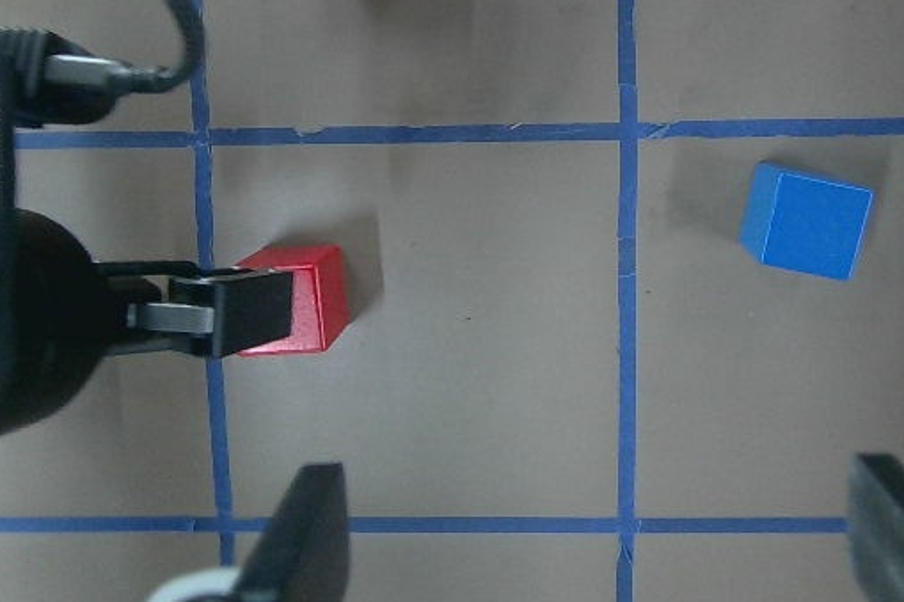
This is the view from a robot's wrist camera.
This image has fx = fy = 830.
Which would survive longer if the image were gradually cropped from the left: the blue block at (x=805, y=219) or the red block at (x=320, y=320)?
The blue block
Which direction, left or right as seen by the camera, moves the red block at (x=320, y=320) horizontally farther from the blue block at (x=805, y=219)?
Left
